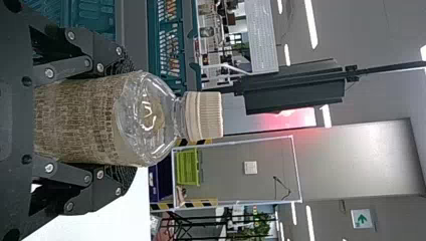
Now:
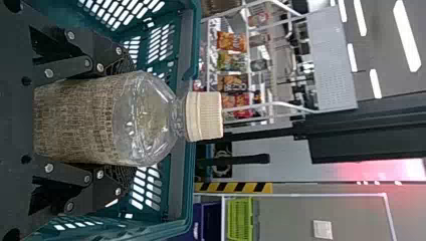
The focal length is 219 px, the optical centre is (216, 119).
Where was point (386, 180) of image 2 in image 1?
[290, 127]
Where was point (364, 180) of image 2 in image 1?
[277, 129]
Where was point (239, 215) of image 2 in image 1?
[187, 163]
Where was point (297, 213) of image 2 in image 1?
[232, 158]
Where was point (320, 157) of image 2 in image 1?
[252, 109]
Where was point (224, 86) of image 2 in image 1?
[173, 49]
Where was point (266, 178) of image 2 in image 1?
hidden
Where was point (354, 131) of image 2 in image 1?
[276, 87]
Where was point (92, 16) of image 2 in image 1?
out of view
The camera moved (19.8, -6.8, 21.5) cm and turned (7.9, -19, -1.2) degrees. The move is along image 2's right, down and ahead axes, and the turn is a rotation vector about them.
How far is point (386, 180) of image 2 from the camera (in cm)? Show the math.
Match in image 1: (290, 127)
Lens distortion: small
Corrected for the turn = (290, 127) rotated by (-7.9, 19, 1.2) degrees = (387, 165)
Parallax in y = 165 − 180 = -15 px
Pixels from centre = 165 − 119 = 46 px
Depth = (focal length × move down − pixels from centre × move ahead) ÷ parallax = (219 × (-6.8) − 46 × 21.5) ÷ (-15) = (-1489.2 − 989) ÷ (-15) = -2478.2 ÷ (-15) = 165.2 cm
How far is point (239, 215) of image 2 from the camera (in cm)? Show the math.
Match in image 1: (187, 163)
Lens distortion: small
Corrected for the turn = (187, 163) rotated by (-7.9, 19, 1.2) degrees = (259, 197)
Parallax in x = 259 − 239 = 20 px
Pixels from centre = 259 − 216 = 43 px
Depth = (focal length × move right − pixels from centre × move ahead) ÷ parallax = (219 × 19.8 − 43 × 21.5) ÷ 20 = (4336.2 − 924.5) ÷ 20 = 3411.7 ÷ 20 = 170.6 cm
